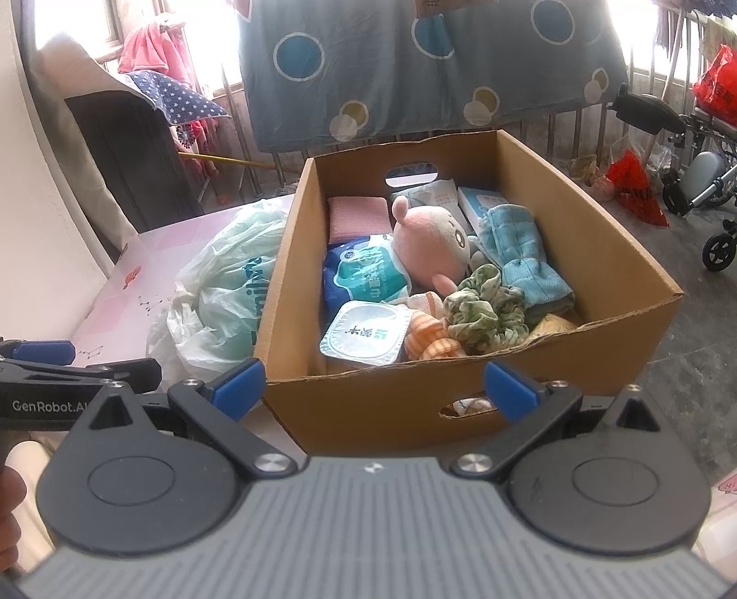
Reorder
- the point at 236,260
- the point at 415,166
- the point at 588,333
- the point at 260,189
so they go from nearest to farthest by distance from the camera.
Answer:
the point at 588,333, the point at 236,260, the point at 415,166, the point at 260,189

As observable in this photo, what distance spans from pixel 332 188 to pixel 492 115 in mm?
1133

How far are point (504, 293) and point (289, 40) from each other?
1.37m

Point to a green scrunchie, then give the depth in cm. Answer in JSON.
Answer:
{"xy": [484, 309], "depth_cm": 28.0}

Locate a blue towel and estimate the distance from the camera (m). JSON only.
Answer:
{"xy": [525, 258], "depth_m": 0.326}

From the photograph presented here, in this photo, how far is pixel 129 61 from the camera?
109.0 cm

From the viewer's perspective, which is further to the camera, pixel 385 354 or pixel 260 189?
pixel 260 189

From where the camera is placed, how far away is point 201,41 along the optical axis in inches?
47.55

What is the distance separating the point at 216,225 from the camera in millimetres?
646

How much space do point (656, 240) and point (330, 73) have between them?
1465 millimetres

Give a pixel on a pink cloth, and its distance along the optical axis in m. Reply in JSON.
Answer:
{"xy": [357, 224], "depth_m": 0.432}

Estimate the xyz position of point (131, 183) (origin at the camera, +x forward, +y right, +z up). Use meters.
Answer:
(0.726, -0.671, 0.288)

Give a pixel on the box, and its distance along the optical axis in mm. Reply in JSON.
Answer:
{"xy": [599, 258], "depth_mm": 256}

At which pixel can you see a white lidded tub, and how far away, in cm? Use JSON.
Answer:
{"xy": [364, 334], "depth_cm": 26.5}

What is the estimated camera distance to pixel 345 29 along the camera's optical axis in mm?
1059

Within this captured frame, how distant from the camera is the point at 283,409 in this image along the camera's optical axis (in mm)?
168

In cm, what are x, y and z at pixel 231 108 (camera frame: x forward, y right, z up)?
(136.6, -70.0, 86.5)

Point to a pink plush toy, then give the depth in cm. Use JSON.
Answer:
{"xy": [433, 240], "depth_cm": 32.1}

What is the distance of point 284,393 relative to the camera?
0.16 metres

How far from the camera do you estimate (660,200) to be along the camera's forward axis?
104.0 cm

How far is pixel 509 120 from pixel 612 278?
1307mm

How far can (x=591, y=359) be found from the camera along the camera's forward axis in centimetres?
16.7

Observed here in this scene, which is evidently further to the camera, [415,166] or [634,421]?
[415,166]
